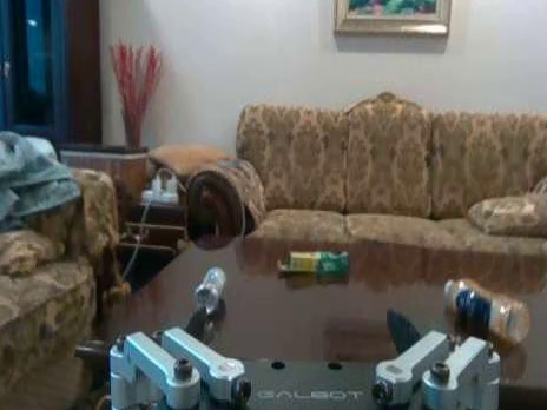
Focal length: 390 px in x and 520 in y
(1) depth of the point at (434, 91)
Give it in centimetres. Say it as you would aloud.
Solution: two hundred seventy centimetres
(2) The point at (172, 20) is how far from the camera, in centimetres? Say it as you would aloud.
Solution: two hundred ninety centimetres
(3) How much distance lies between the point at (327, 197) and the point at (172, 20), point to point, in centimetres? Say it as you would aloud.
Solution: one hundred fifty-seven centimetres
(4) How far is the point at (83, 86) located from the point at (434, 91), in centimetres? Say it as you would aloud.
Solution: two hundred fifty-six centimetres
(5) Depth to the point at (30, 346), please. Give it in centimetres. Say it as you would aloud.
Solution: one hundred thirteen centimetres
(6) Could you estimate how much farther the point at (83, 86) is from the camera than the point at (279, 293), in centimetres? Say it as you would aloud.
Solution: one hundred seventy-six centimetres
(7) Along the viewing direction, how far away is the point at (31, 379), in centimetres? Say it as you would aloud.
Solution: one hundred twenty-three centimetres
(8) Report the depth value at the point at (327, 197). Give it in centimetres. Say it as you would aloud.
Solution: two hundred fifty centimetres
